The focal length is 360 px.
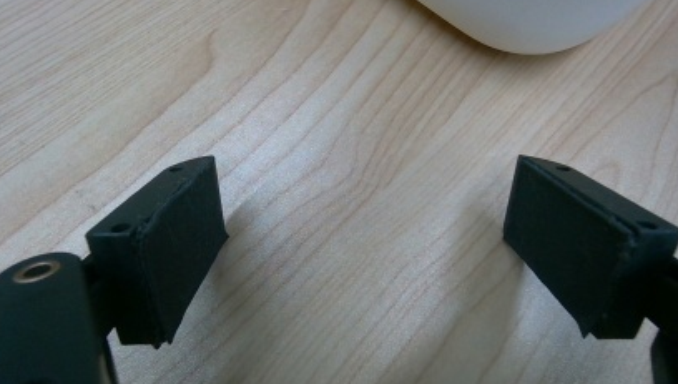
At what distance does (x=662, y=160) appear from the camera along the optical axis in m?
0.114

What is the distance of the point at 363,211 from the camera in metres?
0.105

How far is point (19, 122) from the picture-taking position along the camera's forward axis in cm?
11.7

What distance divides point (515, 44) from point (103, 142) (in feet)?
0.445

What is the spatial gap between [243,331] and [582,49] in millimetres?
151

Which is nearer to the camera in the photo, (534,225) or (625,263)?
(625,263)

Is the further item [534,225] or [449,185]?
[449,185]

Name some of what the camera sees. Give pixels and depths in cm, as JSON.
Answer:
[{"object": "bin wall", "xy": [524, 20], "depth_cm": 10.8}]

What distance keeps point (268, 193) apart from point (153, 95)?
0.178 feet

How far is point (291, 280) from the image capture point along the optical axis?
98 millimetres

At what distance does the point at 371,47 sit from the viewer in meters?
0.130

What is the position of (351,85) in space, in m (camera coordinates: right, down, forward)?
(0.004, -0.036, 0.123)

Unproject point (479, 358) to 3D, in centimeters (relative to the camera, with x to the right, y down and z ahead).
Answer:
(3.5, 4.2, 9.0)

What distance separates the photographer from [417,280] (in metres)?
0.098

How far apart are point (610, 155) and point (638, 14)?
70 millimetres

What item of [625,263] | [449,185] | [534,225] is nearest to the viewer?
[625,263]

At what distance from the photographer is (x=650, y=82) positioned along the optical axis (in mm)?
126

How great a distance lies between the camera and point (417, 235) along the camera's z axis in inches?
4.05
